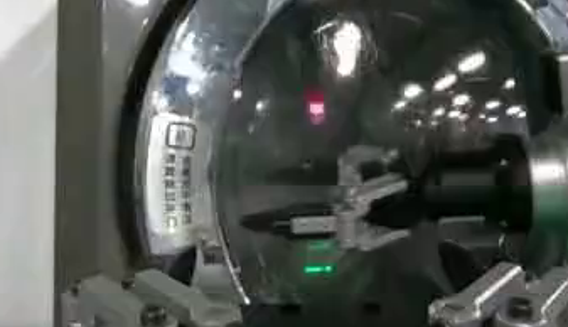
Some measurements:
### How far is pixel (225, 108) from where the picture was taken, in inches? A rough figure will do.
~19 inches

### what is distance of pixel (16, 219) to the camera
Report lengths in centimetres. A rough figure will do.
~120 centimetres

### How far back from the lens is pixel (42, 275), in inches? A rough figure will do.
~48 inches

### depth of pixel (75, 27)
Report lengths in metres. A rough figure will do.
~0.51 metres

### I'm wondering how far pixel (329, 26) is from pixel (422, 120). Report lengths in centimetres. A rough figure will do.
~14 centimetres

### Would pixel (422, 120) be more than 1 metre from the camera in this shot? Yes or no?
no

